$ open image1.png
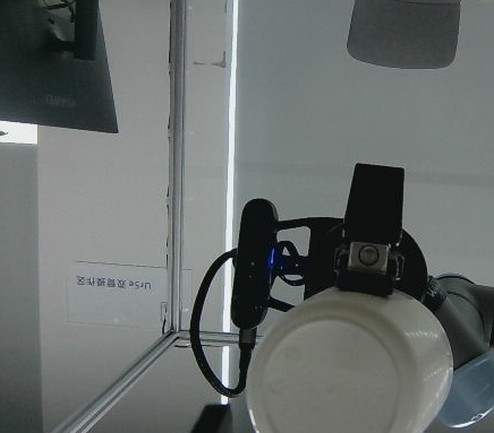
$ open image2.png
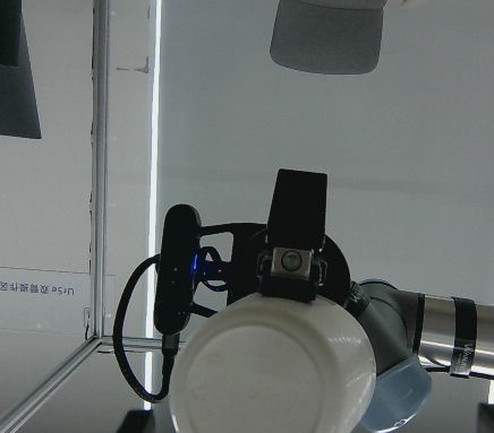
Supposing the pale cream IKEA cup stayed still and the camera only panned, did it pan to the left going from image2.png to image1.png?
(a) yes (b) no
(a)
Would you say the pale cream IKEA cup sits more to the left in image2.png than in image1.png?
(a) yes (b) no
(a)
